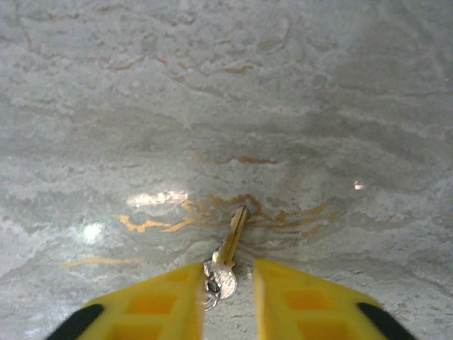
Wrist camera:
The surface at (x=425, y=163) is 0 centimetres above the floor.
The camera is 8 centimetres above the floor.
